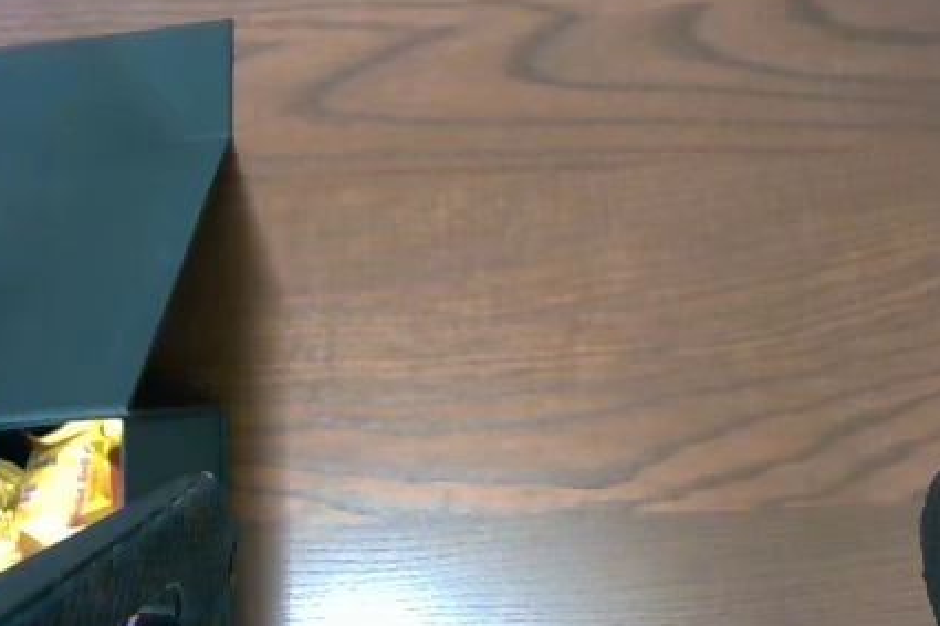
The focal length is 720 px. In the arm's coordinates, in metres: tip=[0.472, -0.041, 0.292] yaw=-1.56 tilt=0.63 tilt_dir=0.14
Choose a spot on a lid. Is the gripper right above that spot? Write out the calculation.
Lid: pixel (65, 222)
Going straight down, the gripper lands at: (619, 435)
Gap right in the image: about -0.314 m
Gap up in the image: about 0.115 m
Image right, in the arm's axes = (cos(yaw), sin(yaw)) = (cos(-1.56), sin(-1.56)) = (0.011, -1.000)
Image up, in the arm's axes = (-sin(yaw), cos(yaw)) = (1.000, 0.011)
Move = gap right * image right + gap up * image up = -0.314 * (0.011, -1.000) + 0.115 * (1.000, 0.011) = (0.112, 0.315) m
Target = tip + move = (0.472, -0.041) + (0.112, 0.315) = (0.584, 0.274) m
Length of the move = sqrt(0.112^2 + 0.315^2) = 0.334 m
Lined up (within 0.02 m)? 0.334 >= 0.02, so no
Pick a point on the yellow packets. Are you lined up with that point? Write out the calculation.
Yellow packets: pixel (29, 489)
Going straight down, the gripper lands at: (619, 435)
Gap right in the image: about -0.311 m
Gap up in the image: about -0.032 m
Image right, in the arm's axes = (cos(yaw), sin(yaw)) = (cos(-1.56), sin(-1.56)) = (0.011, -1.000)
Image up, in the arm's axes = (-sin(yaw), cos(yaw)) = (1.000, 0.011)
Move = gap right * image right + gap up * image up = -0.311 * (0.011, -1.000) + (-0.032) * (1.000, 0.011) = (-0.035, 0.311) m
Target = tip + move = (0.472, -0.041) + (-0.035, 0.311) = (0.437, 0.270) m
Length of the move = sqrt((-0.035)^2 + 0.311^2) = 0.313 m
Lined up (within 0.02 m)? 0.313 >= 0.02, so no
